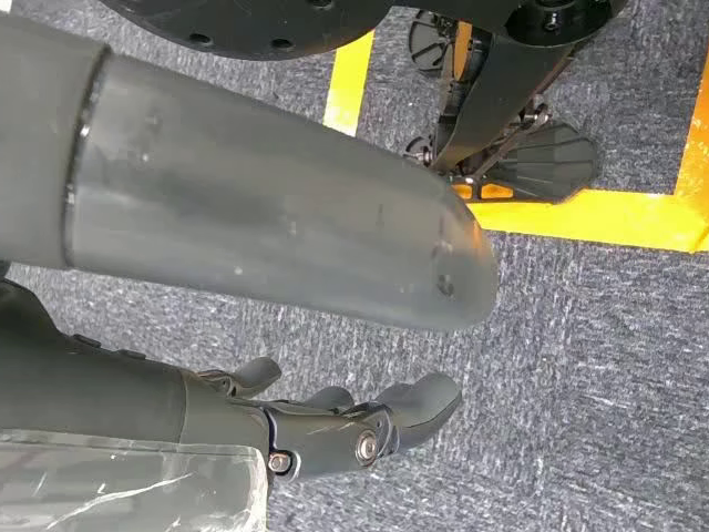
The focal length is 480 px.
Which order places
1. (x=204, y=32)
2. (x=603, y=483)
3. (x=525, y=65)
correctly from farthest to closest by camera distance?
1. (x=603, y=483)
2. (x=525, y=65)
3. (x=204, y=32)

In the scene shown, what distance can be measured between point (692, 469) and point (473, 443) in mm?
261

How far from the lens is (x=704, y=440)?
0.585 meters

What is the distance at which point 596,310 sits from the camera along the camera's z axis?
65.0cm

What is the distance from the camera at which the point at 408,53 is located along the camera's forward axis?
810 millimetres

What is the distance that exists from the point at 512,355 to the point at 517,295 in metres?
0.086

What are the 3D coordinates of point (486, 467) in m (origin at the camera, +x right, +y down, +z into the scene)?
(0.190, 0.290, 0.692)

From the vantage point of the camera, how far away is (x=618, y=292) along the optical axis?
25.24 inches

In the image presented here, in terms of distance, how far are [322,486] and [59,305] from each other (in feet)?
2.752

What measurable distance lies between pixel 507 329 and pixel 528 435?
148 millimetres

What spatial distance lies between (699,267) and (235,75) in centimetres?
86.7

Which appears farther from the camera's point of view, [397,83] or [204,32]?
[397,83]

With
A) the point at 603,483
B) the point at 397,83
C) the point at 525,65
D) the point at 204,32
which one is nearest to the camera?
the point at 204,32

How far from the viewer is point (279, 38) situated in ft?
0.688

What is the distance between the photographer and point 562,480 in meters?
0.648

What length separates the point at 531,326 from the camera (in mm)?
684

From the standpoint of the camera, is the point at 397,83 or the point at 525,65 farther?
the point at 397,83

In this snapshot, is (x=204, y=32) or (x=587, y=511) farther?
(x=587, y=511)

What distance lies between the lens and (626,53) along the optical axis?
66.7 centimetres

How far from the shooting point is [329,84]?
2.877ft

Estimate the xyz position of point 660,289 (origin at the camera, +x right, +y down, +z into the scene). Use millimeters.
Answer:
(388, 30, 621)

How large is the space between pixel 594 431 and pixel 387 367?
11.86 inches

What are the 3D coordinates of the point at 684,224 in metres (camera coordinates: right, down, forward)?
(0.413, -0.052, 0.617)
